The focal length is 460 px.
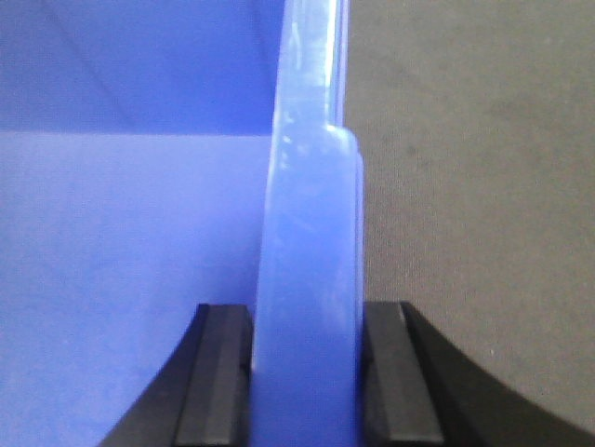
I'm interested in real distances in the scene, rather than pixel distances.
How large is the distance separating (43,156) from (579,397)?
17.29 inches

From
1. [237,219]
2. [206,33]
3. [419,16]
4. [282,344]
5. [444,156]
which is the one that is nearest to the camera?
[282,344]

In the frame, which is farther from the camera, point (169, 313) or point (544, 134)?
point (544, 134)

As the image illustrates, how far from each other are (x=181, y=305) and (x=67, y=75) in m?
0.148

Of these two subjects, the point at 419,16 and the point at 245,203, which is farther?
the point at 419,16

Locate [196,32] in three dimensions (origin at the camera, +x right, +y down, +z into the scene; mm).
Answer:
(-50, -89, 231)

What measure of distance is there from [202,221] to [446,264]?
24.4cm

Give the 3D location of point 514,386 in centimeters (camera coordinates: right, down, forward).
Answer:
(17.2, 14.0, 36.9)

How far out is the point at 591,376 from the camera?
0.334 metres

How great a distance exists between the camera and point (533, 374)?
0.375m

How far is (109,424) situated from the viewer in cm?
25.2

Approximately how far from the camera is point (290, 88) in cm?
11.4

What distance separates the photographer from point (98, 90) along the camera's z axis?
28.0 centimetres

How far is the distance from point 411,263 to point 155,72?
0.282 m

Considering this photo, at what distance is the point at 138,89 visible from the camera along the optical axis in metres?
0.277

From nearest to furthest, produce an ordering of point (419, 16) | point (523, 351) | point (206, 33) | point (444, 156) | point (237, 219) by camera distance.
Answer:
1. point (206, 33)
2. point (237, 219)
3. point (523, 351)
4. point (444, 156)
5. point (419, 16)

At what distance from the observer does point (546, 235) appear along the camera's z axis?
1.451ft

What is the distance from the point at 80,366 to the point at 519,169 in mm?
441

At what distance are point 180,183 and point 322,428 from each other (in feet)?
0.777

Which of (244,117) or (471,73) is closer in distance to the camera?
(244,117)

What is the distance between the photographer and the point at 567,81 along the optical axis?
1.818 feet

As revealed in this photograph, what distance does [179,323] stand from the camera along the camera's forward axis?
0.891 ft

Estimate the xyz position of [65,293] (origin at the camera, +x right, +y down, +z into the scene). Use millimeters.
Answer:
(-141, 52, 284)
